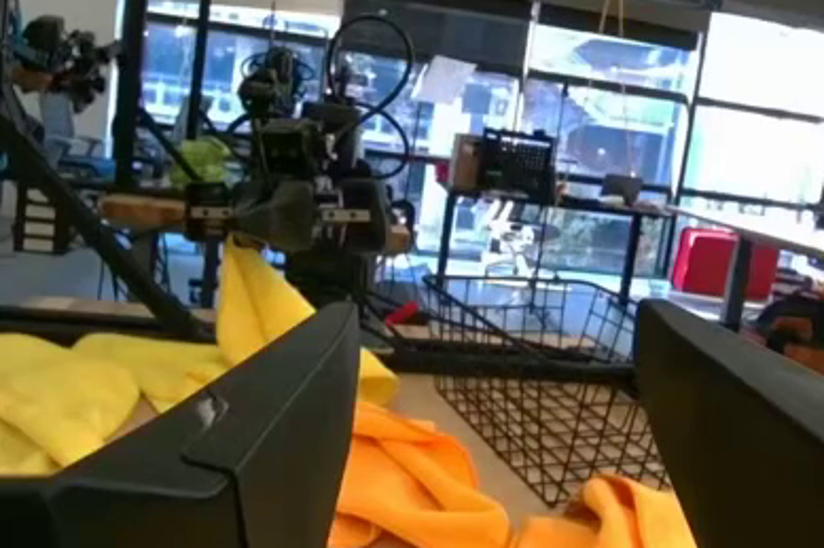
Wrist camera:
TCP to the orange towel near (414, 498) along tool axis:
30 centimeters.
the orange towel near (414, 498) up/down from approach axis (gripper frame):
Down: 30 centimeters.
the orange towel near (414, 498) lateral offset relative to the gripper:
Left: 4 centimeters.
